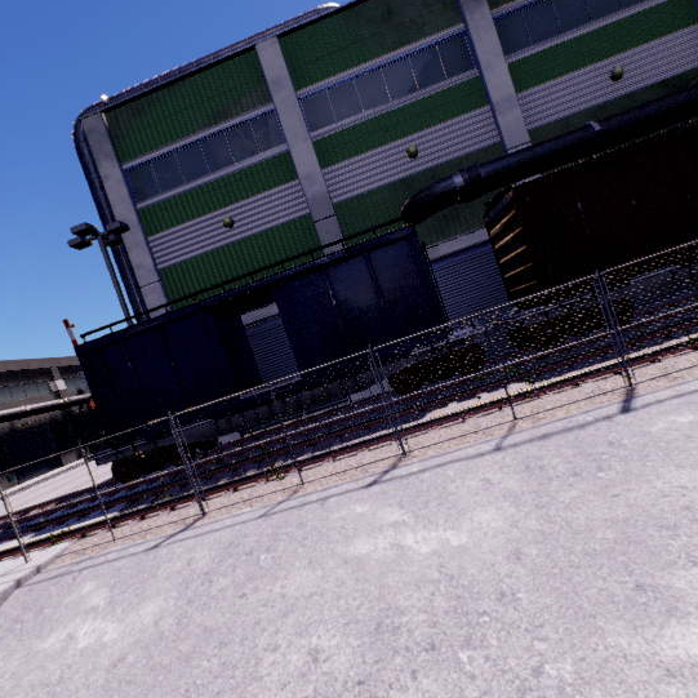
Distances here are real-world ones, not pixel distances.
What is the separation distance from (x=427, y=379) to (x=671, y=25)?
659 inches

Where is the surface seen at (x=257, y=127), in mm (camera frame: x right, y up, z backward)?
(-3865, 9208, -17562)

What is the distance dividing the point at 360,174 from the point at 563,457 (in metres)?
14.4

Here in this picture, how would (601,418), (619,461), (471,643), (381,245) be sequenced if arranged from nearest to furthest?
(471,643) → (619,461) → (601,418) → (381,245)

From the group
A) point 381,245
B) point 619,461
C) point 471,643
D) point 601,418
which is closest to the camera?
point 471,643

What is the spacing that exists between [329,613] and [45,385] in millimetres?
47091

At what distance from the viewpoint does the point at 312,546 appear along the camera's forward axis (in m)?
5.56

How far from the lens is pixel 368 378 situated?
40.8ft

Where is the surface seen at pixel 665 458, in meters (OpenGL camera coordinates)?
(3.98, -1.40, -5.28)

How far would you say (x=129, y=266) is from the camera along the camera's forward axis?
61.2 ft

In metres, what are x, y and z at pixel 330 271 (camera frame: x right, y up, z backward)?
(-0.56, 2.25, -12.26)

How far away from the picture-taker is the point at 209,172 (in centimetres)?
1768

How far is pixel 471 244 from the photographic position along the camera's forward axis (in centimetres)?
1704

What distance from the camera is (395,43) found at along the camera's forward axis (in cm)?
1703

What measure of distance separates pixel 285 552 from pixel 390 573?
1.70m

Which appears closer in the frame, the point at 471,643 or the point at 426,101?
the point at 471,643

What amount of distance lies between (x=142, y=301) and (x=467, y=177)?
48.1 ft

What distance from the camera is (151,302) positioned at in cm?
1766

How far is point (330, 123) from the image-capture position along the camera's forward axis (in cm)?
1738

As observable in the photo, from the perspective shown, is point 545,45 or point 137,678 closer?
point 137,678

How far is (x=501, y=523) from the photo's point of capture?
4.95 meters

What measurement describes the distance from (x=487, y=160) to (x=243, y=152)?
997 centimetres

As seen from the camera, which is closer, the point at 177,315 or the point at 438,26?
the point at 177,315
